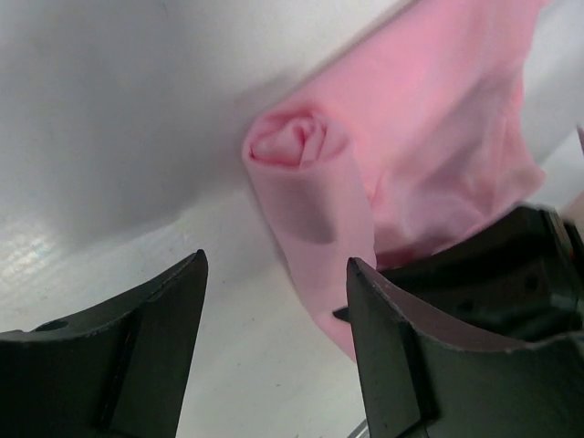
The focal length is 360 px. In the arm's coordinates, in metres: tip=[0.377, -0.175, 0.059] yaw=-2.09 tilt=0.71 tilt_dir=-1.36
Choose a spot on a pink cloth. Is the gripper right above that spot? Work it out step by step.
Pink cloth: at (392, 157)
Spot straight below the gripper: (231, 222)
Error right in the image ~ 0.106 m
Error up in the image ~ 0.022 m
Image right, in the arm's axes = (cos(yaw), sin(yaw)) = (cos(-2.09), sin(-2.09)) = (-0.496, -0.868)
Image up, in the arm's axes = (-sin(yaw), cos(yaw)) = (0.868, -0.496)
Move = error right * image right + error up * image up = 0.106 * (-0.496, -0.868) + 0.022 * (0.868, -0.496) = (-0.033, -0.103) m
Target = tip + move = (0.377, -0.175) + (-0.033, -0.103) = (0.344, -0.278) m
Distance to move = sqrt((-0.033)**2 + (-0.103)**2) = 0.108 m
Lined up (within 0.02 m)? 0.108 >= 0.02, so no
